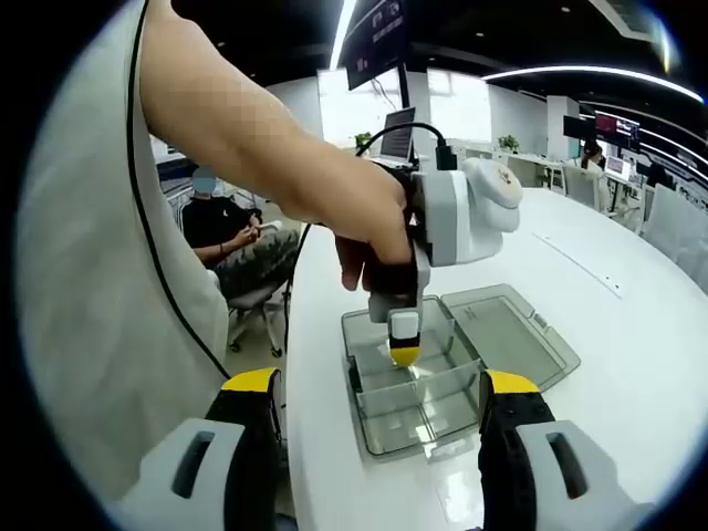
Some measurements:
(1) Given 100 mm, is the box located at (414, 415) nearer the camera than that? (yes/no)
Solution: no
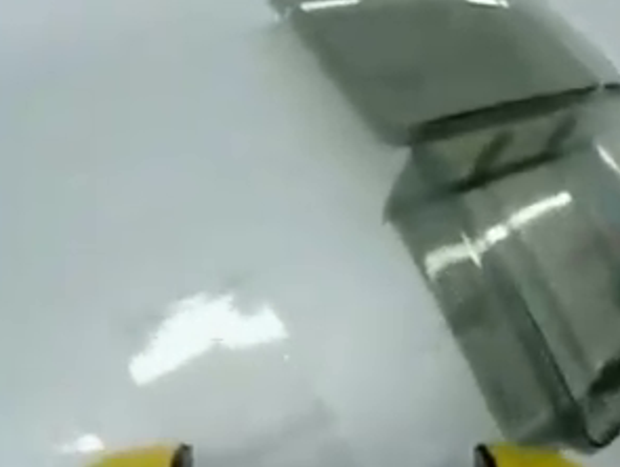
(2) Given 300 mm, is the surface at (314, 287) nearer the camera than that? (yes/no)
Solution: yes
